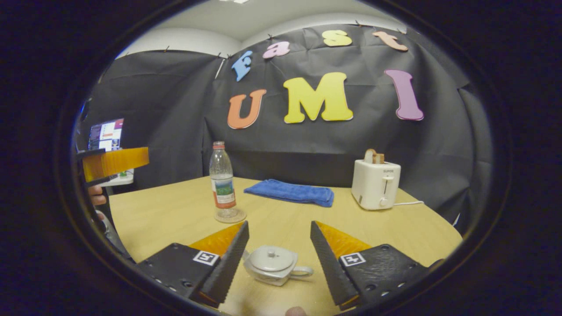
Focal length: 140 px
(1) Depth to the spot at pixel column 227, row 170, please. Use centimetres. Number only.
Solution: 31.8
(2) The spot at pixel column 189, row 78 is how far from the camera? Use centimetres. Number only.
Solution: 90.2
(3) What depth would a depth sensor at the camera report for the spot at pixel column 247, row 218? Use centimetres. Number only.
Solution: 34.4
